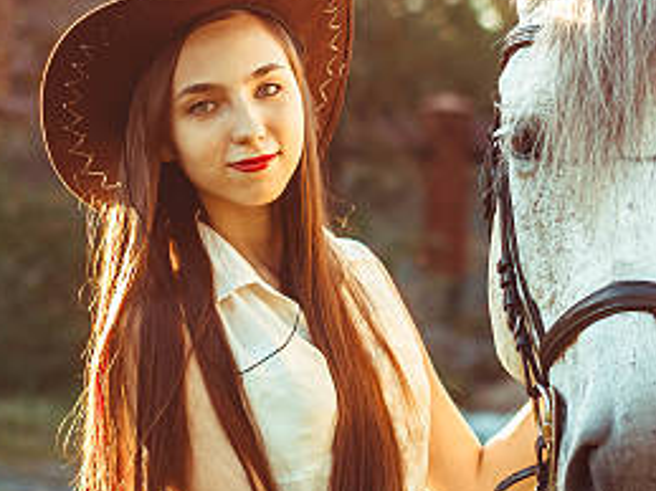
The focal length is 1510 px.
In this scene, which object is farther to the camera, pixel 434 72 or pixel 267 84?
pixel 434 72

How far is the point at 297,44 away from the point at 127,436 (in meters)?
0.65

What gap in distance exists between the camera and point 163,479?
204 cm

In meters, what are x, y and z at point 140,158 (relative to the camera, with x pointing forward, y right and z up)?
(2.15, -0.26, 0.12)

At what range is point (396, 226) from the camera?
9.69m

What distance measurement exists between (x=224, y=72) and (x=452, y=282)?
284 inches

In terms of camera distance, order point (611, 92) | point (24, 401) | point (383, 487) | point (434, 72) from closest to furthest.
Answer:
1. point (611, 92)
2. point (383, 487)
3. point (24, 401)
4. point (434, 72)

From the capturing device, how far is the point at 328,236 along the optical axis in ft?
7.55

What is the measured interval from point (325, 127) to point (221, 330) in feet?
1.59

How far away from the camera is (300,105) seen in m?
2.20

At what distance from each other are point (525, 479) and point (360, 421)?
10.8 inches

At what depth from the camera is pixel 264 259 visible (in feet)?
7.47

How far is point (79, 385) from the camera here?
871 cm

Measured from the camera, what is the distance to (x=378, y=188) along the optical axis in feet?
32.0

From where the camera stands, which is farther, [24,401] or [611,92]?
[24,401]

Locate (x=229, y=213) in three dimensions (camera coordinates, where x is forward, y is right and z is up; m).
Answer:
(2.24, -0.14, 0.05)

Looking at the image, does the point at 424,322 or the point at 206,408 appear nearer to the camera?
the point at 206,408

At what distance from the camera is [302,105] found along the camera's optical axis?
223 cm

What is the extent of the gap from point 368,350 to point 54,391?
22.7 feet

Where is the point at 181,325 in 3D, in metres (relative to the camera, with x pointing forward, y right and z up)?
(2.08, -0.20, -0.11)

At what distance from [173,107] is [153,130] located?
43 mm

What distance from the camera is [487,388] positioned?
8.86m

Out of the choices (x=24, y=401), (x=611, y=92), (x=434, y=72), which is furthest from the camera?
(x=434, y=72)
